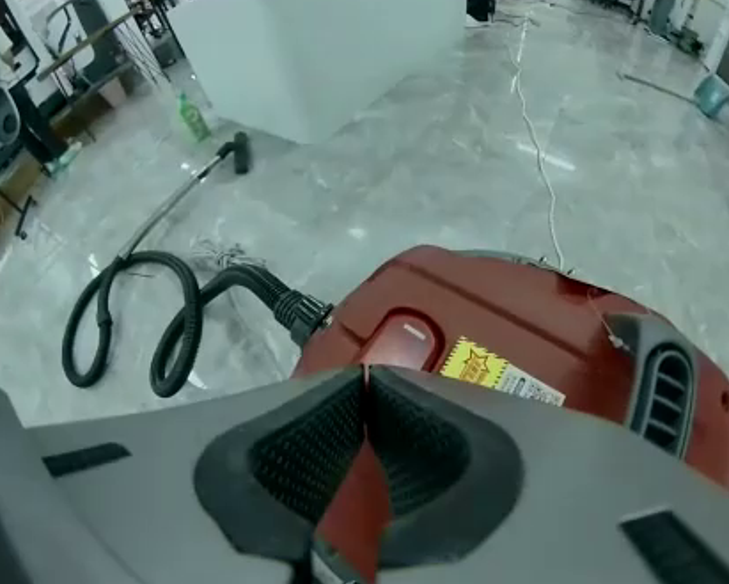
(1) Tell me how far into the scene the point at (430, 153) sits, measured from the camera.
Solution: 76.8 centimeters.
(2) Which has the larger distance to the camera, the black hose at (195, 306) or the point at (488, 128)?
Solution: The point at (488, 128).
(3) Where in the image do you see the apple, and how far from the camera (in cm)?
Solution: I can't answer that: there isn't an apple in the photo.
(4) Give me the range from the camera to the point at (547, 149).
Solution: 70.4 centimeters.
